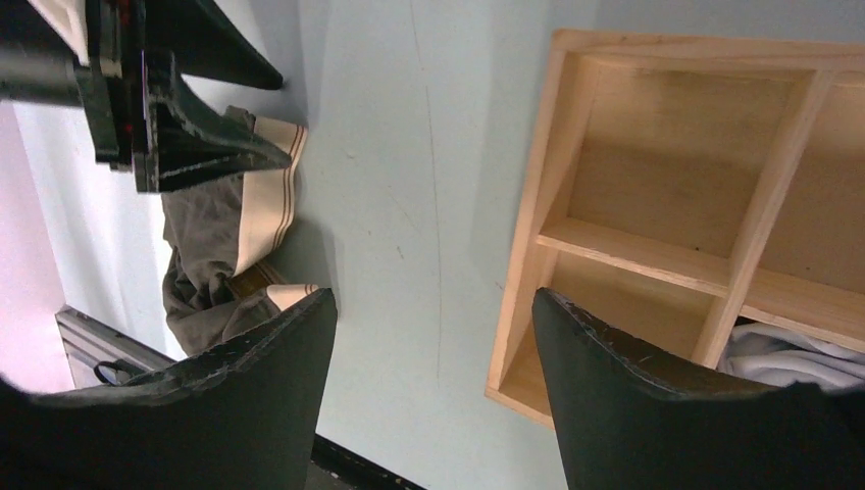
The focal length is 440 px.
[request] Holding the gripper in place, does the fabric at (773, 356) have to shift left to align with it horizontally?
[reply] Yes
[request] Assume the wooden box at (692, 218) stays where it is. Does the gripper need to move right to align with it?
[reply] Yes
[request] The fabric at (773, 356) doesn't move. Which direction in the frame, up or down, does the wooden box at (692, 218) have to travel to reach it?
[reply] down
